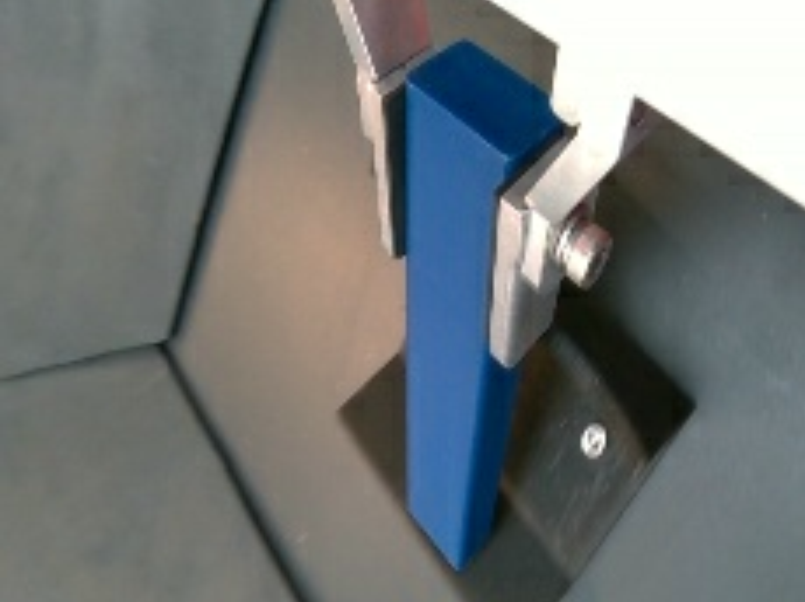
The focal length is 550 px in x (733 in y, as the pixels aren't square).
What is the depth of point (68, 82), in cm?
33.0
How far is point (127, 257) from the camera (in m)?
0.377
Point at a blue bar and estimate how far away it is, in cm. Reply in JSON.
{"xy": [474, 124], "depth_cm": 11.8}
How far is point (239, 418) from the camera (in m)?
0.374
